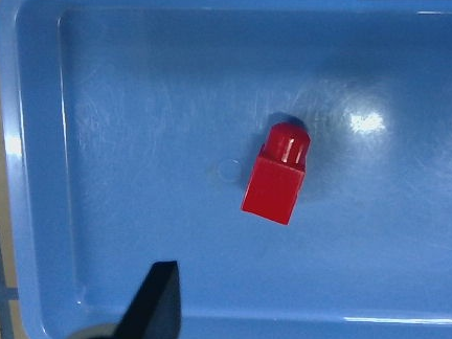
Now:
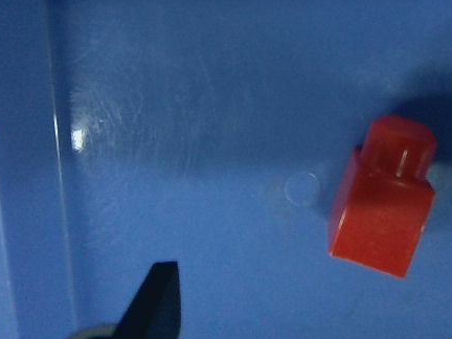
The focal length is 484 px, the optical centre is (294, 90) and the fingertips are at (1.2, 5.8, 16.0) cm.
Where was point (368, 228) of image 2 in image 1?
[265, 193]
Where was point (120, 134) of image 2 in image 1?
[108, 132]
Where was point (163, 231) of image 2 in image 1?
[136, 198]
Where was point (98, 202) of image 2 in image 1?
[92, 178]
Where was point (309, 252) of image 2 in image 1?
[233, 212]
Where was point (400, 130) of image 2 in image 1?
[288, 131]
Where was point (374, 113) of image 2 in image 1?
[274, 121]
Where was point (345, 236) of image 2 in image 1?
[250, 198]
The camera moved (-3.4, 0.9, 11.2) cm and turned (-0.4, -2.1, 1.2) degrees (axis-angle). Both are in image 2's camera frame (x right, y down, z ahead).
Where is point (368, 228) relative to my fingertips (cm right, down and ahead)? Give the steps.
Match in image 1: (265, 193)
Lens distortion: small
Corrected for the turn = (265, 193) rotated by (0.4, 2.1, -1.2) degrees = (285, 190)
Shift in x = 285 - 368 = -83 px
Pixels from centre = 285 - 294 = -9 px
Depth = (focal length * move right - pixels from centre * move ahead) / shift = (484 * (-3.4) - (-9) * 11.2) / (-83) = (-1645.6 - (-100.8)) / (-83) = -1544.8 / (-83) = 18.6 cm
Right of the camera = (x - centre x) * depth / focal length = (368 - 294) * 18.6 / 484 = 2.8 cm
Down from the camera = (y - centre y) * depth / focal length = (228 - 90) * 18.6 / 484 = 5.3 cm
From the fingertips = (right, down, depth) - fingertips = (2.8, 5.3, 18.6) - (1.2, 5.8, 16.0) = (1.6, -0.5, 2.6) cm
Would closing now pinch that exact spot? no
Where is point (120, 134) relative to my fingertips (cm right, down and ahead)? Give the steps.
Match in image 1: (108, 132)
Lens distortion: small
Corrected for the turn = (108, 132) rotated by (0.4, 2.1, -1.2) degrees = (129, 132)
Shift in x = 129 - 120 = 9 px, too small to triangulate
Depth: about 21.9 cm
Right of the camera = (x - centre x) * depth / focal length = (120 - 294) * 21.9 / 484 = -7.9 cm
Down from the camera = (y - centre y) * depth / focal length = (134 - 90) * 21.9 / 484 = 2.0 cm
From the fingertips = (right, down, depth) - fingertips = (-7.9, 2.0, 21.9) - (1.2, 5.8, 16.0) = (-9.1, -3.8, 5.9) cm
Would closing now pinch that exact spot? no
